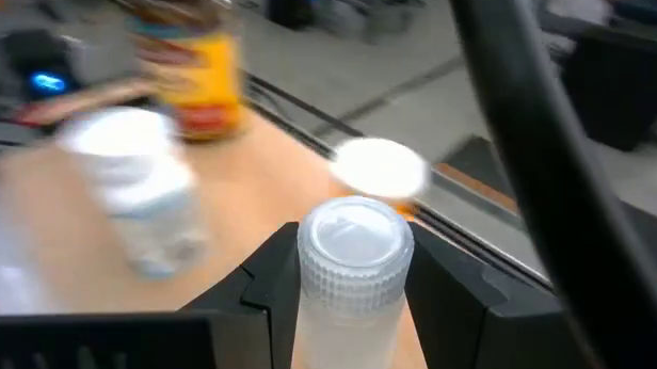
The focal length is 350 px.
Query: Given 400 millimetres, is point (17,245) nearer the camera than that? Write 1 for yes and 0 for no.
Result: 1
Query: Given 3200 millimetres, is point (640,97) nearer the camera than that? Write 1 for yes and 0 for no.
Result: 1
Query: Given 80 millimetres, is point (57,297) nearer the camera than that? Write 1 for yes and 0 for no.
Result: 0
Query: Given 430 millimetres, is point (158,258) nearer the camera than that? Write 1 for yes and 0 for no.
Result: 1
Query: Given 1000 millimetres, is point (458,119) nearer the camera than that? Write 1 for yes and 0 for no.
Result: 0
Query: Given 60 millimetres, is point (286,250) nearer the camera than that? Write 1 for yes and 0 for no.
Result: 0
